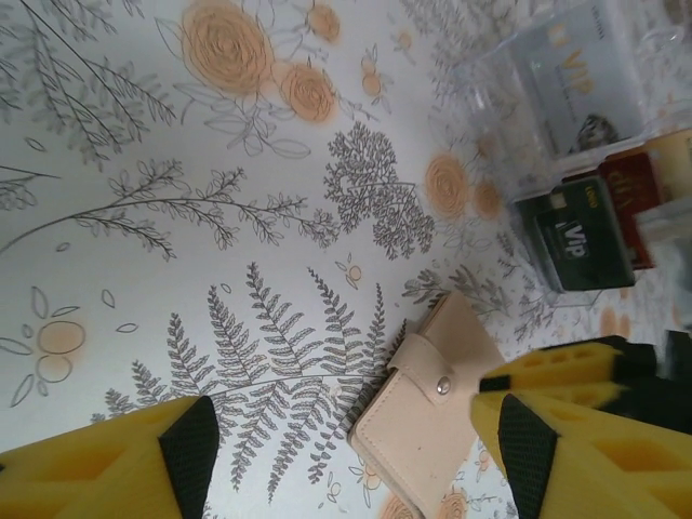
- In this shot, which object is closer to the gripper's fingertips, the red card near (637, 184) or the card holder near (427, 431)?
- the card holder
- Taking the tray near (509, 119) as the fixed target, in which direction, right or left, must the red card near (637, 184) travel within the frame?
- left
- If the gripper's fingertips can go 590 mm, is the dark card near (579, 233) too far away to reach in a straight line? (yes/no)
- no
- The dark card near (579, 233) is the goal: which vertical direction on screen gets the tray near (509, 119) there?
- down
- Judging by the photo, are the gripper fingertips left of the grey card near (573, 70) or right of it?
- left
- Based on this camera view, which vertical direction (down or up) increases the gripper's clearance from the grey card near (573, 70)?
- down
